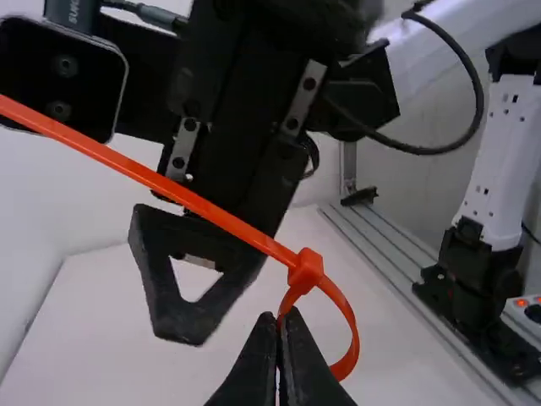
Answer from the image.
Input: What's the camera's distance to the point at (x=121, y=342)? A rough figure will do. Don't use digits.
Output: fifty-seven centimetres
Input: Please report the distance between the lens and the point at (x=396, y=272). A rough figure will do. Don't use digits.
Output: sixty-three centimetres
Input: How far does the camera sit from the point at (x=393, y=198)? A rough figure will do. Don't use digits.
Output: one hundred three centimetres
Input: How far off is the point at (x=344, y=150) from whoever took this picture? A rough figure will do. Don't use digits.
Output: ninety-one centimetres
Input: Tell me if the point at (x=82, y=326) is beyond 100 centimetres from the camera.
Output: no
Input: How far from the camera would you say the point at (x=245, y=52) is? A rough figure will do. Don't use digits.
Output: fourteen centimetres
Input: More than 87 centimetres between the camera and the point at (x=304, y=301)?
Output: no
